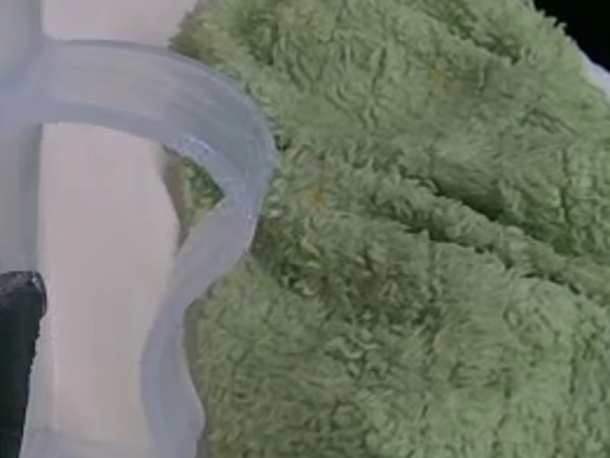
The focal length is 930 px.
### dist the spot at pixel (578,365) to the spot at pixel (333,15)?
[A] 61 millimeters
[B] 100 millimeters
B

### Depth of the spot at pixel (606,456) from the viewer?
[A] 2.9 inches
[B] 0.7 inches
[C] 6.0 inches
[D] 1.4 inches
C

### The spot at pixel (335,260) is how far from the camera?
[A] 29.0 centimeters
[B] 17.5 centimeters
B

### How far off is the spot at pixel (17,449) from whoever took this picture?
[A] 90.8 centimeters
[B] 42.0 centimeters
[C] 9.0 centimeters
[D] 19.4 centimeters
C

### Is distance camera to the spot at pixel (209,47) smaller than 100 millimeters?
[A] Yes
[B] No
B

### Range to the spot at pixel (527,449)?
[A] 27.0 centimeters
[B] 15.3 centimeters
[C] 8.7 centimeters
B

